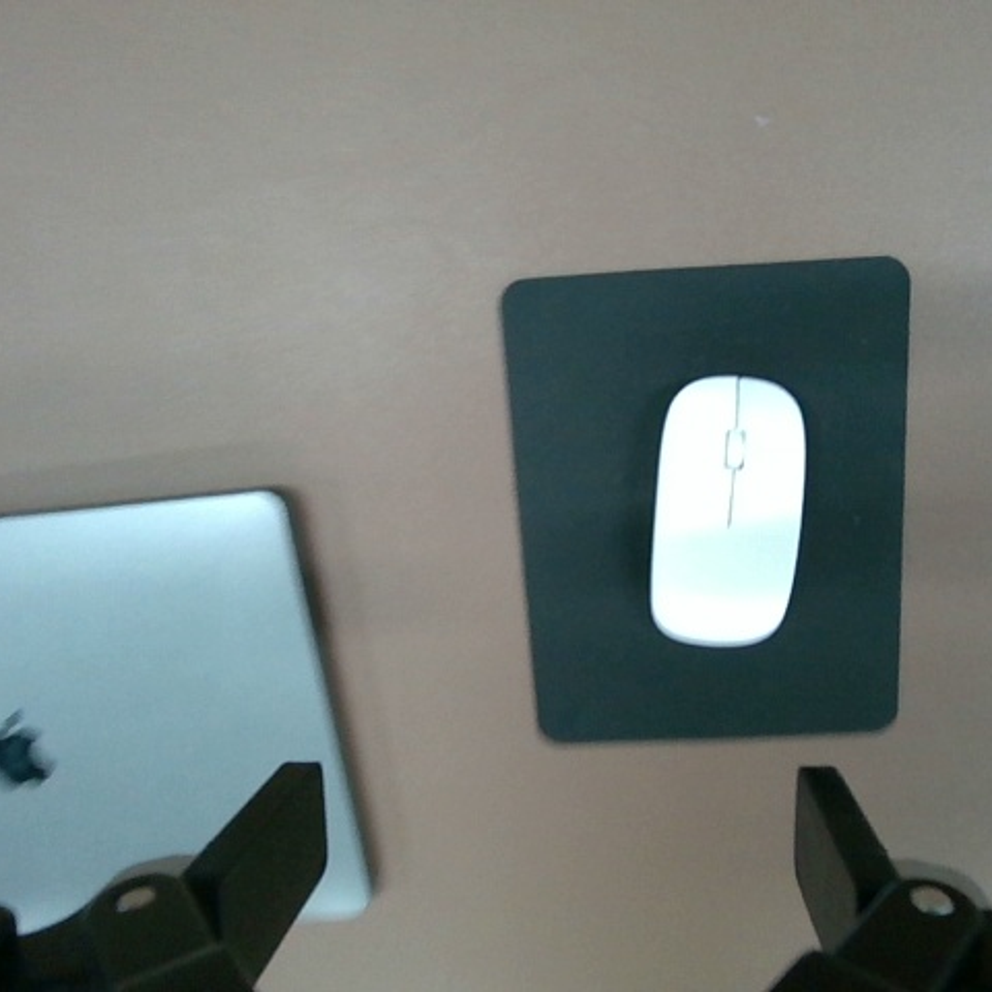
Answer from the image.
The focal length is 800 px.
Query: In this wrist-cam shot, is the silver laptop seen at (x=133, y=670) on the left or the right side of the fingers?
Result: left
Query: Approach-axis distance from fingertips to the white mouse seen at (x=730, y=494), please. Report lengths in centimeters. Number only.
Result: 15.7
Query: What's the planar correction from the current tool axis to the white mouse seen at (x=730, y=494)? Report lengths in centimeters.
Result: 5.7 right / 5.3 up
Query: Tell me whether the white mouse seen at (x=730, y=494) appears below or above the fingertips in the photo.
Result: Above.
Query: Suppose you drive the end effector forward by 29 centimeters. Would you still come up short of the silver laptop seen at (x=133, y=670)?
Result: No.
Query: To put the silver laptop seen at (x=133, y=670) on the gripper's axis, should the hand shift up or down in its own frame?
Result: down
